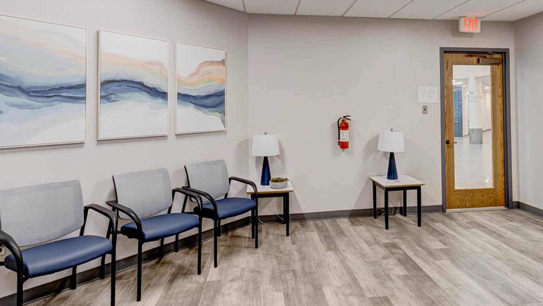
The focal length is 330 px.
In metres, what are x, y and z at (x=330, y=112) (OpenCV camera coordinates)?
(0.57, -0.40, 3.25)

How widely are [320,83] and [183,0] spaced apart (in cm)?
143

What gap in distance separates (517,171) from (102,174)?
3917 mm

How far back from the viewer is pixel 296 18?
10.3 ft

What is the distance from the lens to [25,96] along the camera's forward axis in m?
1.73

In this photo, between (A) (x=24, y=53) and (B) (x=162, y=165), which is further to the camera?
(B) (x=162, y=165)

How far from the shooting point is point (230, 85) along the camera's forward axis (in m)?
2.95

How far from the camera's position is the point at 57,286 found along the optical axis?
1894 millimetres

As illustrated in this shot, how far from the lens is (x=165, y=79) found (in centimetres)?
241

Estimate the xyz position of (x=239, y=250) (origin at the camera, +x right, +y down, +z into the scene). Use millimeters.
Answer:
(-243, 735, 2523)

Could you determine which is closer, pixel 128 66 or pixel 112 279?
pixel 112 279

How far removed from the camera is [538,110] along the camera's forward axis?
10.6 ft

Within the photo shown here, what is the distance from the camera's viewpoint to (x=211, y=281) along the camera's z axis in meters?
2.02

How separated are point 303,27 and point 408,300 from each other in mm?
2459

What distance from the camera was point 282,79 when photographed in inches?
125

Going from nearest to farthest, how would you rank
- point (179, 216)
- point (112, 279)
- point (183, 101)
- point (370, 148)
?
point (112, 279)
point (179, 216)
point (183, 101)
point (370, 148)

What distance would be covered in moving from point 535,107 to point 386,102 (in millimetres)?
1441

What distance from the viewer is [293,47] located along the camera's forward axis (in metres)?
3.17

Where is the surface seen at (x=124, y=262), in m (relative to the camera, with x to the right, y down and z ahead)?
(-0.97, 0.72, 2.21)

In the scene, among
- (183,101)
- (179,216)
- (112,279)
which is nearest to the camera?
(112,279)

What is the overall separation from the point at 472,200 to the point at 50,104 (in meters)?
3.82

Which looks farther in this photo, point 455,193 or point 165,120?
point 455,193

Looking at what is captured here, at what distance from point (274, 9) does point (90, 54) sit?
1.58 m
